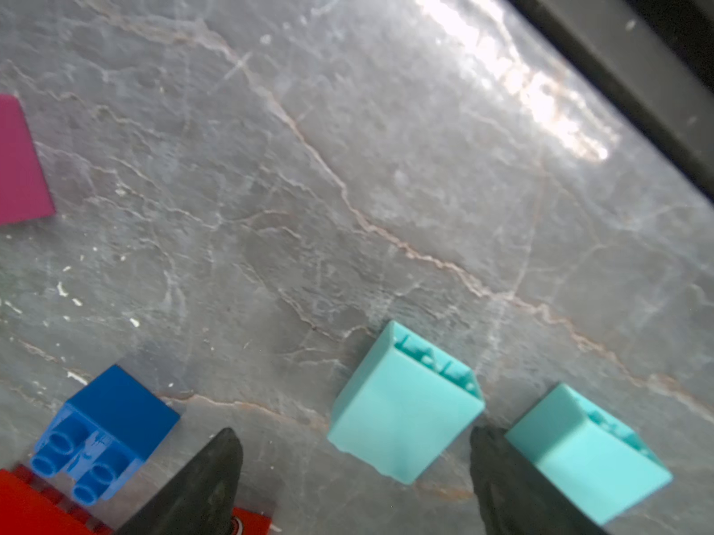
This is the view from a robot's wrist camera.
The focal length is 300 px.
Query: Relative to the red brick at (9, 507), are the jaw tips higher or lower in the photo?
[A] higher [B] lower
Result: A
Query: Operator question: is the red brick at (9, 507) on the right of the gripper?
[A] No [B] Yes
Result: A
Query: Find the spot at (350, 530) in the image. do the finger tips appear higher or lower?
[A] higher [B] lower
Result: A
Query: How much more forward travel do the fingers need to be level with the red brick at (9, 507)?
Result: 1.2 cm
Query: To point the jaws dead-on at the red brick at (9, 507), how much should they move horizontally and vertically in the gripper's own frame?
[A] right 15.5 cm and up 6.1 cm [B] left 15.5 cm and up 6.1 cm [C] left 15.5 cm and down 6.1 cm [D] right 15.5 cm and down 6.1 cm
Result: C
